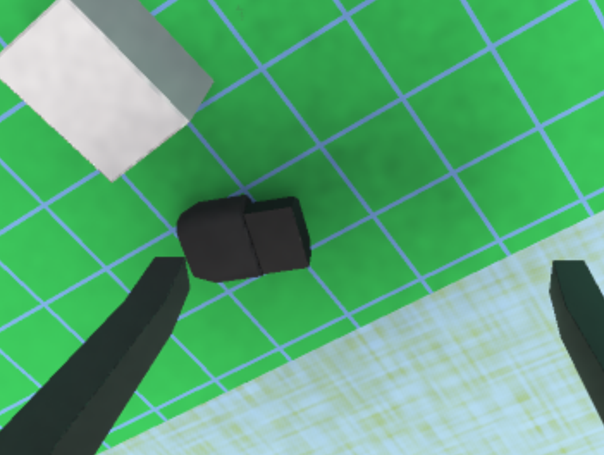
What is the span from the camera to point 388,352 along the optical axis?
0.26 m

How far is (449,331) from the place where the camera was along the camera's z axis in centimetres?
25.0

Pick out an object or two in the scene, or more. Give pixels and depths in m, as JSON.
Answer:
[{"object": "plug", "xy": [243, 238], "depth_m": 0.222}, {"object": "block", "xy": [104, 74], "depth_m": 0.182}]

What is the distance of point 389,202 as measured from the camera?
0.23 meters

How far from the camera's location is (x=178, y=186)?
0.757ft

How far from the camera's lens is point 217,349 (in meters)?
0.27

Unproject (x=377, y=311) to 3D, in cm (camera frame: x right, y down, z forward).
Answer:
(2.5, 2.7, 24.8)

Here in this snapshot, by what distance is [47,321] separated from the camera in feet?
0.88

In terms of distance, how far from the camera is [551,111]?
0.20 m

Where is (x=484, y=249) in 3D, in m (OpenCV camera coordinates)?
(0.057, 0.007, 0.230)

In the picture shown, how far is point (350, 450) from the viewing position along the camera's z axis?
11.29 inches
